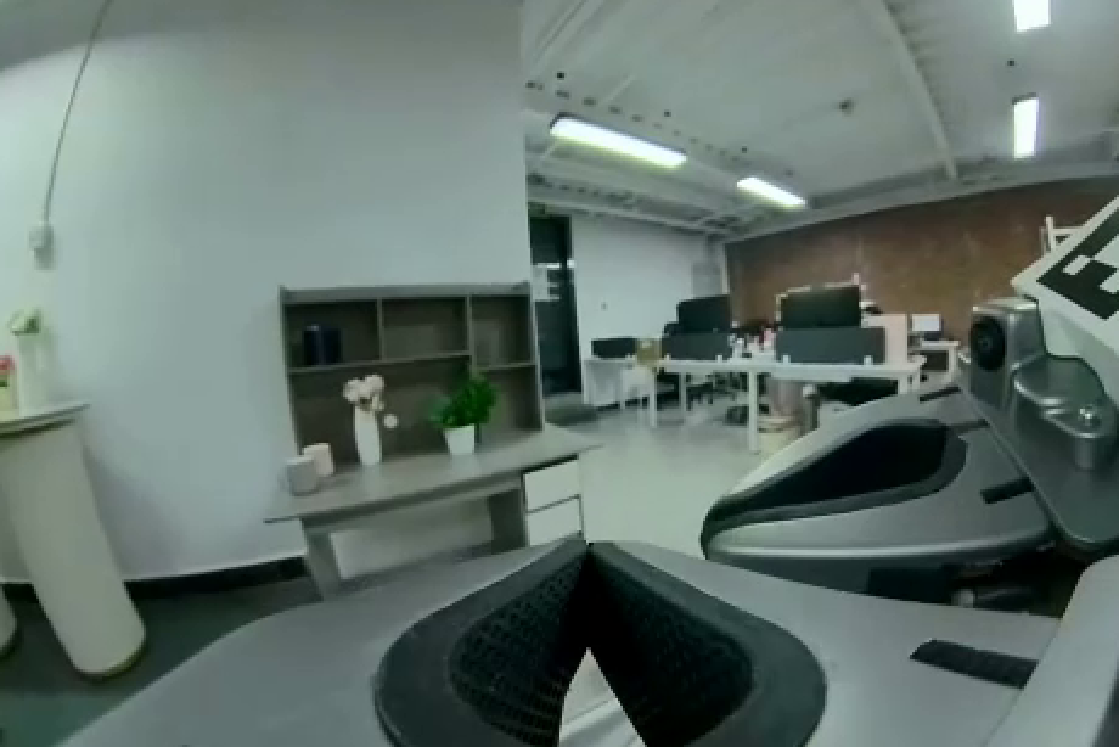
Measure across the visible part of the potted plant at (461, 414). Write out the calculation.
Real span ≈ 25.1 cm
Endpoints: (447, 443), (481, 376)
Span in the image = √((481 - 447)² + (443 - 376)²) = 75 px
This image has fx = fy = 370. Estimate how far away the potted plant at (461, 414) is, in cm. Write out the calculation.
Distance from the camera = focal length × real span / span in the image = 370 × 25.1 / 75 = 123.8 cm
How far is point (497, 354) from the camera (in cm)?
143.9
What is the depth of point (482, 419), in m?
1.213
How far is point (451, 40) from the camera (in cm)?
129.0
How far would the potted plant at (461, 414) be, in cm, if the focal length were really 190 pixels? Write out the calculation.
Distance from the camera = focal length × real span / span in the image = 190 × 25.1 / 75 = 63.6 cm
